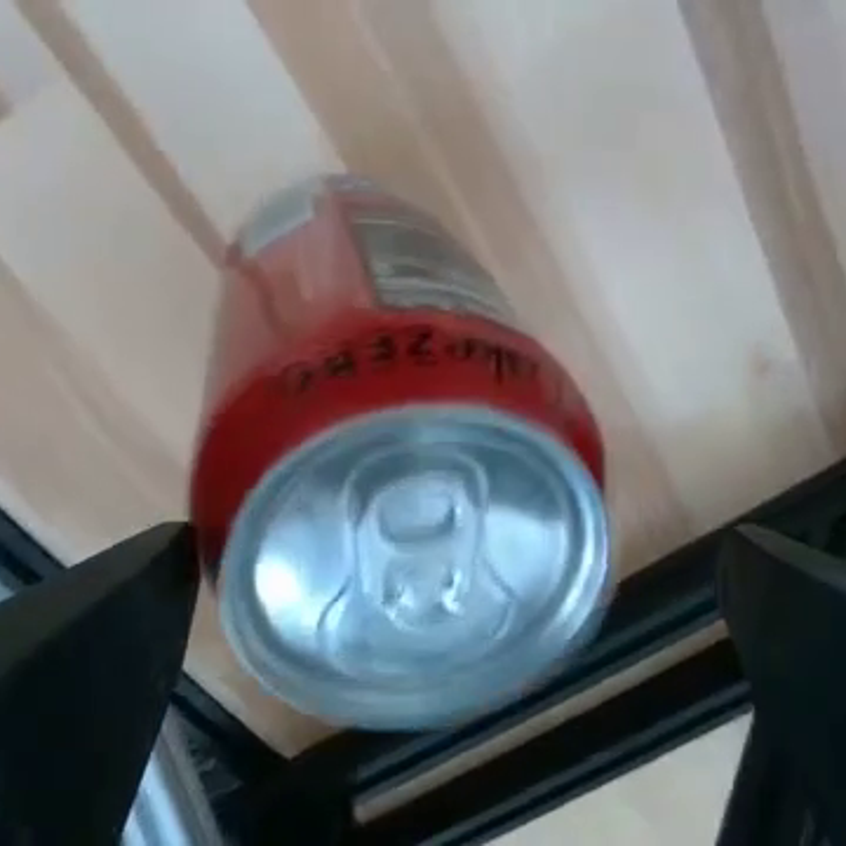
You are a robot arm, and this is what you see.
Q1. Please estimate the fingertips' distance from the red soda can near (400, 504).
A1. about 0.6 inches

